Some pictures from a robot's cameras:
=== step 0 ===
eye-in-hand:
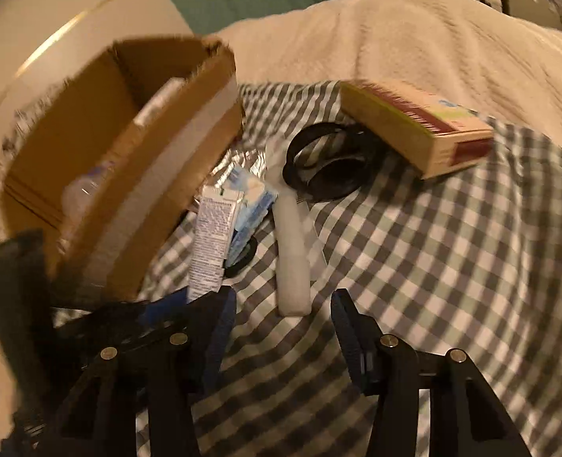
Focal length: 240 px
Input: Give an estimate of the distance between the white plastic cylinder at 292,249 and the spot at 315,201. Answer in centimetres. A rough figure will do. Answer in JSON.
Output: {"answer_cm": 5}
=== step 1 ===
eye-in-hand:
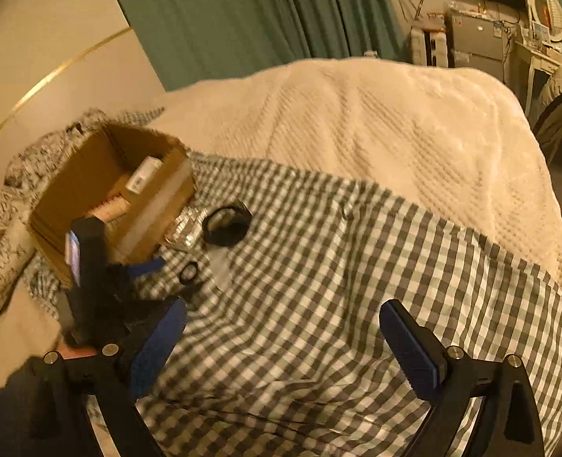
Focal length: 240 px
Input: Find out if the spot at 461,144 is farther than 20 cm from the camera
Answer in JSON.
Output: {"answer": true}
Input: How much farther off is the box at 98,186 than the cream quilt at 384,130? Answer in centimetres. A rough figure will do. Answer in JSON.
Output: {"answer_cm": 8}
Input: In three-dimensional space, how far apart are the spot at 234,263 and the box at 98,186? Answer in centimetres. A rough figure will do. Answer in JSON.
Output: {"answer_cm": 38}
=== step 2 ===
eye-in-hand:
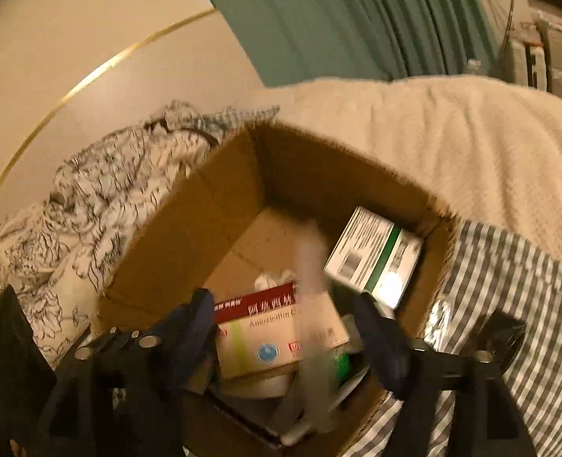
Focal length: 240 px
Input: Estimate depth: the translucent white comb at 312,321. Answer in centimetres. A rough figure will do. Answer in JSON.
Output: {"answer_cm": 18}
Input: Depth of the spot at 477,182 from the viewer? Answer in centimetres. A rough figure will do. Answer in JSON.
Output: {"answer_cm": 27}
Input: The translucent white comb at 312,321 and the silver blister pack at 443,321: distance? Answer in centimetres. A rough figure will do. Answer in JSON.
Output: {"answer_cm": 16}
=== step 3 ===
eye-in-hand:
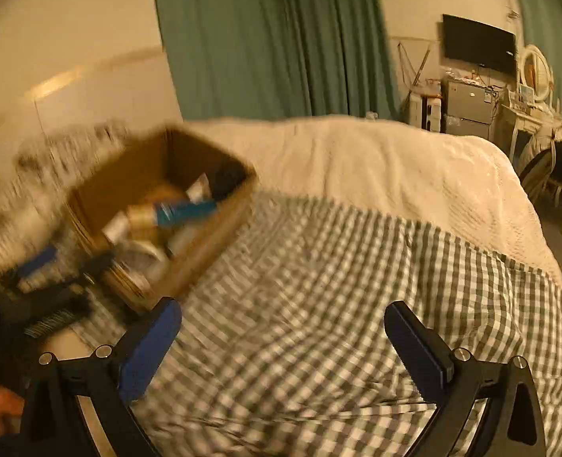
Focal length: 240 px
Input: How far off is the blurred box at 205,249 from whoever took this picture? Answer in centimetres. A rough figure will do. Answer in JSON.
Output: {"answer_cm": 33}
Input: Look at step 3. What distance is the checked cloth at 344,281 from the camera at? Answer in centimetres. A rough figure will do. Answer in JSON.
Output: {"answer_cm": 33}
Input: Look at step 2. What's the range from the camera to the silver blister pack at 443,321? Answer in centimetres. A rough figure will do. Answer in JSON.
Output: {"answer_cm": 21}
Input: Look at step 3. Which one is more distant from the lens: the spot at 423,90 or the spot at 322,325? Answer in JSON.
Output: {"answer": "spot at 423,90"}
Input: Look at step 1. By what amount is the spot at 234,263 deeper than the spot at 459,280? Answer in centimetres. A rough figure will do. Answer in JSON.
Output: {"answer_cm": 15}
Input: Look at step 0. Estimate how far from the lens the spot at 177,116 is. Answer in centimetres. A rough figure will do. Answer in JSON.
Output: {"answer_cm": 18}
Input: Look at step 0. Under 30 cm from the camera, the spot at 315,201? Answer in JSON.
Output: {"answer": true}
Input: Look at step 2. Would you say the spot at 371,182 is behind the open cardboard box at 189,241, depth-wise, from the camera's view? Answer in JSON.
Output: {"answer": false}
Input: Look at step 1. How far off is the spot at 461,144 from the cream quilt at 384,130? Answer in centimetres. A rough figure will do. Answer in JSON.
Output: {"answer_cm": 13}
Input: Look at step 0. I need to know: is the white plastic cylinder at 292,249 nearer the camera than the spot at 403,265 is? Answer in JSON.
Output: {"answer": false}
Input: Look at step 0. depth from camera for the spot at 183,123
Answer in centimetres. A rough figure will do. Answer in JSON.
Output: {"answer_cm": 19}
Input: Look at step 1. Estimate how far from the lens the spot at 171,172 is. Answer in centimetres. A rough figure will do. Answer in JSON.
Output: {"answer_cm": 35}
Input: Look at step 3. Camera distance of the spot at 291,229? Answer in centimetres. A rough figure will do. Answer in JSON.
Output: {"answer_cm": 44}
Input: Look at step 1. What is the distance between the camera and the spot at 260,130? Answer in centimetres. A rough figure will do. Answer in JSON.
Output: {"answer_cm": 47}
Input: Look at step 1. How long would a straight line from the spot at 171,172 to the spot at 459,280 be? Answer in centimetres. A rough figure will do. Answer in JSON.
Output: {"answer_cm": 40}
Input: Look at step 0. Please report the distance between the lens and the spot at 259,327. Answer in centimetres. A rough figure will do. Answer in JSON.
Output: {"answer_cm": 16}
